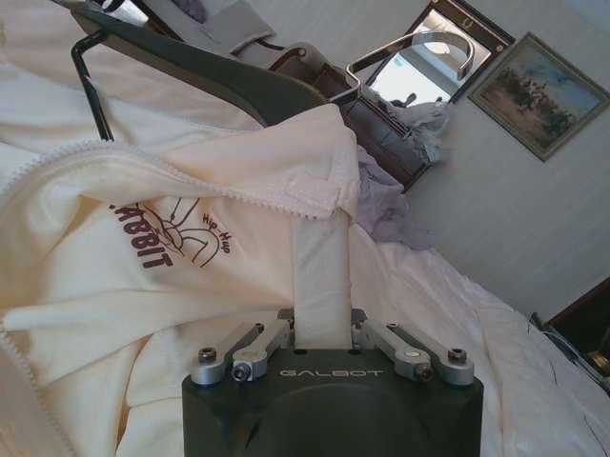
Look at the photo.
Compute the depth of pixel (476, 167) in camera coordinates. I need it in feet.
9.8
What's the depth of pixel (497, 148) in this frame (feet)?
9.5
Work out how far pixel (467, 84) is from the camera's viewpoint. I need it in feet.
9.3
What's the camera's distance to pixel (534, 134) (feet)?
9.2
Please report the distance between the lens and pixel (439, 150). I need it in feet.
8.8
Tell me the distance from the viewpoint to pixel (437, 123). I need it in feet.
8.7
Is pixel (471, 219) nearer than 20 ft to the camera or not?
yes
